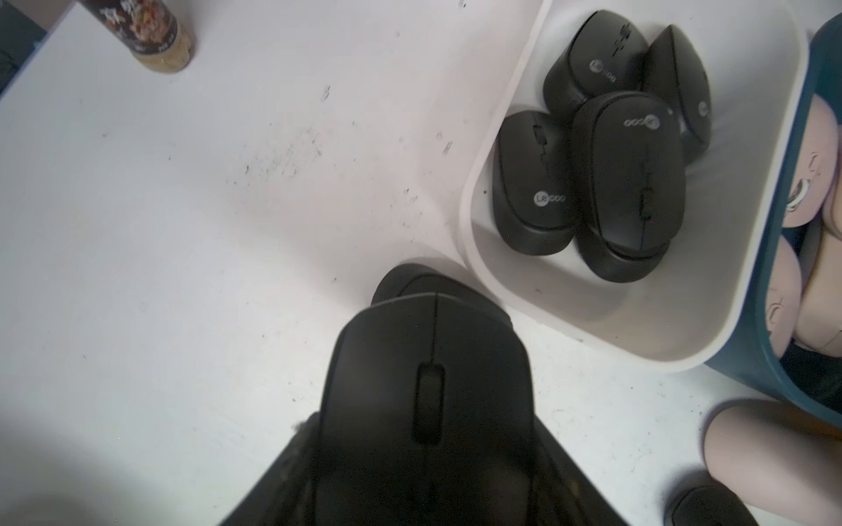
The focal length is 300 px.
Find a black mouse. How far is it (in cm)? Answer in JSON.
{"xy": [597, 66], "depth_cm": 20.4}
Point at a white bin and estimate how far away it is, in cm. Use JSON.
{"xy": [662, 322], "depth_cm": 18.7}
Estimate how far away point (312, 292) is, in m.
0.207
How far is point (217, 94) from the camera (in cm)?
21.6
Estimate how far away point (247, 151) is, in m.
0.214
